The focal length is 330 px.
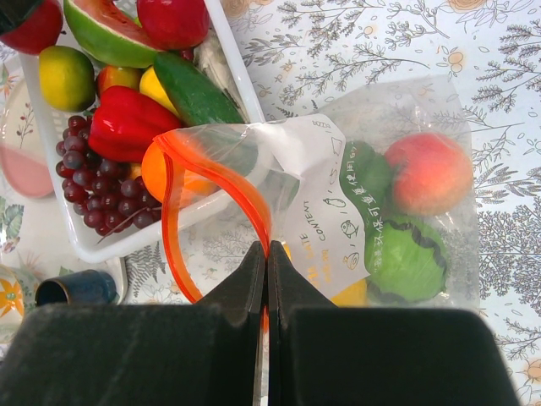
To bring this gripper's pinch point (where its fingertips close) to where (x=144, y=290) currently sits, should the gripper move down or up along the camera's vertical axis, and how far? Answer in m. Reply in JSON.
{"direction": "down", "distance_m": 0.099}

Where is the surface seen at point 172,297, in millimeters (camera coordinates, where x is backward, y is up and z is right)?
(-447, -122, -132)

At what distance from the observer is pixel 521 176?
0.302m

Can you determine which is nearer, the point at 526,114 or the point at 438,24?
the point at 526,114

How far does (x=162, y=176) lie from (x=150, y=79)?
0.129m

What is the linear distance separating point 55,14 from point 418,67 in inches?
15.73

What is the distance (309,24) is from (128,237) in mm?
311

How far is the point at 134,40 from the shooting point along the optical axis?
34.2 cm

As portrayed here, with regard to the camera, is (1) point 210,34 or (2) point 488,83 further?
(1) point 210,34

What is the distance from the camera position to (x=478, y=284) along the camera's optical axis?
313mm

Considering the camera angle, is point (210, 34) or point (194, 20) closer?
point (194, 20)

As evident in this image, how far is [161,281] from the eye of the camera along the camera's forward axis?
45.4 cm

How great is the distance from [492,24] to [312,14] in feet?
0.599

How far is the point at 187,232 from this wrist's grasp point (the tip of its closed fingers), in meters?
0.310

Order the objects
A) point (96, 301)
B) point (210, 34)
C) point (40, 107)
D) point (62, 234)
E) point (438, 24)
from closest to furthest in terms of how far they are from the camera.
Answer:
point (438, 24) → point (210, 34) → point (40, 107) → point (96, 301) → point (62, 234)

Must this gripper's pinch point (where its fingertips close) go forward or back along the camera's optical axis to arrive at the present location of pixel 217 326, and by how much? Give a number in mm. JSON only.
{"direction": "back", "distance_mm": 112}

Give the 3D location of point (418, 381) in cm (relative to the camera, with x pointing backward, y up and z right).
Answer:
(-2.9, -1.6, 1.3)

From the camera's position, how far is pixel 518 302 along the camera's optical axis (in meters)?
0.301

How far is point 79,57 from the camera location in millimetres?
380

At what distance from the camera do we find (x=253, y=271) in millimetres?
103

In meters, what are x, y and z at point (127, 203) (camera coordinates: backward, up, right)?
(-0.354, 0.004, -0.153)

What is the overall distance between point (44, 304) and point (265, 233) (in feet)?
1.438

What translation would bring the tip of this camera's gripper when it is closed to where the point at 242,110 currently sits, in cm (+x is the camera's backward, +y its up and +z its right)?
(-16.6, 11.1, -2.6)

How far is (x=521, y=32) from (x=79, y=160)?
0.451 m

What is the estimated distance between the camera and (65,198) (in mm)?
377

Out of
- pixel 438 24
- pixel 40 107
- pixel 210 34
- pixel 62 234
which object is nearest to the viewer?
pixel 438 24

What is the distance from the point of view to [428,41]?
1.092ft
